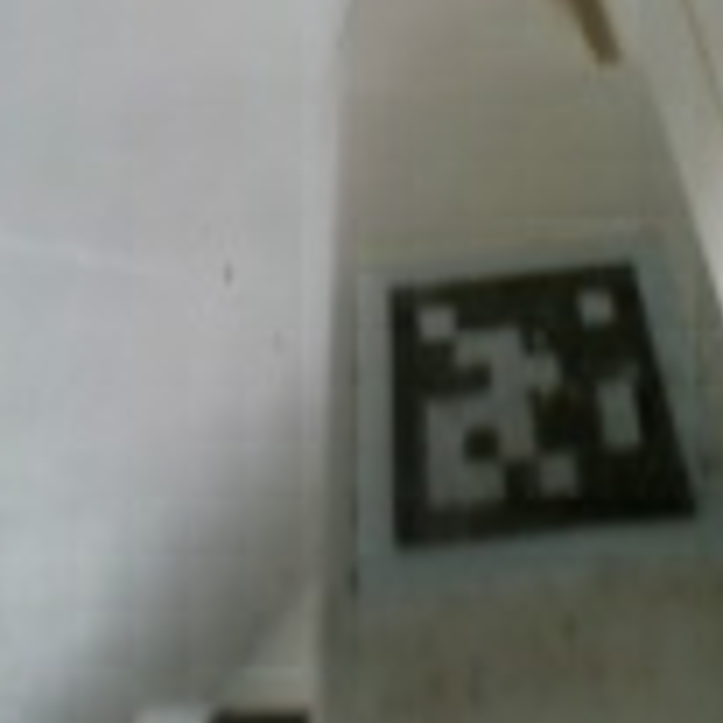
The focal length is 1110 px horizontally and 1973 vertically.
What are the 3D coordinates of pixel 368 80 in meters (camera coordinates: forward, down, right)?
(0.127, -0.018, 0.001)

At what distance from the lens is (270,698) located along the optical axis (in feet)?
0.503

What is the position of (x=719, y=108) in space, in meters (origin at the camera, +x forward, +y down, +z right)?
(0.116, -0.015, 0.039)

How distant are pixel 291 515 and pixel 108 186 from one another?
35 millimetres

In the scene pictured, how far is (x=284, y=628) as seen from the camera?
0.516 feet

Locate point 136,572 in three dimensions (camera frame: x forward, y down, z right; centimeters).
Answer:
(15.6, 1.6, -3.0)

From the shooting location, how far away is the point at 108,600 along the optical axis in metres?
0.157

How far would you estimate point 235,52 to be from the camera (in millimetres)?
137

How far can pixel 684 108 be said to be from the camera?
116 mm

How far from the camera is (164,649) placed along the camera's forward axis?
6.28 inches

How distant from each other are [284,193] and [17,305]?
0.034 metres

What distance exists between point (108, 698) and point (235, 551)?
0.021 metres

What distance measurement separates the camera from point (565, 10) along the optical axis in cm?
12.6

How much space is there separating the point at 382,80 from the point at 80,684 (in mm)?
68

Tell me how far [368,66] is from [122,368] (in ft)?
0.137

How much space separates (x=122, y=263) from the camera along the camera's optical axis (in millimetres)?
144

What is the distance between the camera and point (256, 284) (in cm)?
14.6
